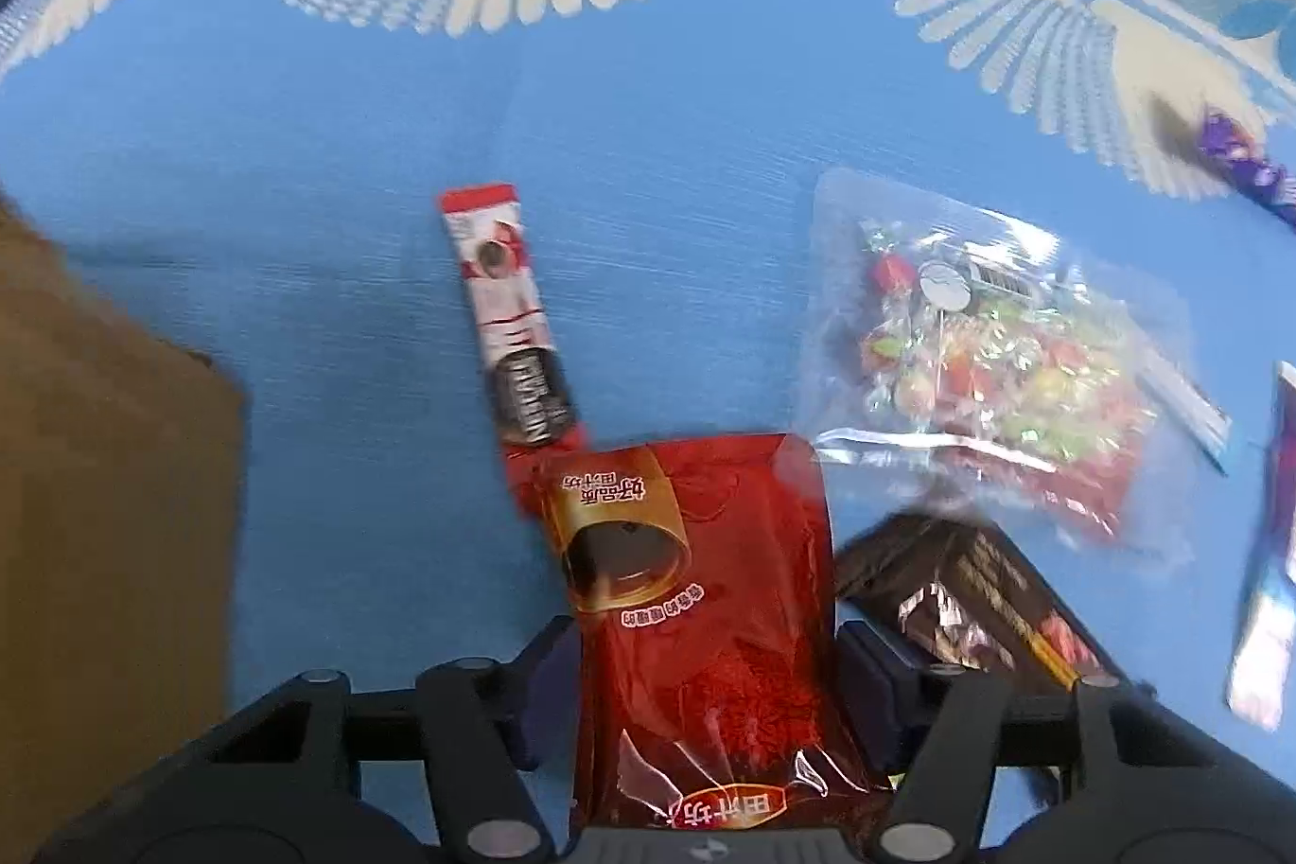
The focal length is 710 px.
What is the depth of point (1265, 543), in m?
0.229
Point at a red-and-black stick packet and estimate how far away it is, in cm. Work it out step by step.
Location: (510, 324)
Opposite edges: (480, 354), (551, 336)
Span in the image = sqrt((551 - 480)^2 + (354 - 336)^2) = 73 px
Real span ≈ 2.1 cm
Depth = focal length * real span / span in the image = 710 * 2.1 / 73 = 20.4 cm
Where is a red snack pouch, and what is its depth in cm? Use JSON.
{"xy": [694, 589], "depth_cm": 13.7}
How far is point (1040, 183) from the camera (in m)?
0.242
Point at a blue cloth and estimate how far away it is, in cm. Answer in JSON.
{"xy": [259, 229], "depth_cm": 18.9}
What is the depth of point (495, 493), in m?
0.191
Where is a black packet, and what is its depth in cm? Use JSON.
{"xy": [980, 608], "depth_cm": 19.8}
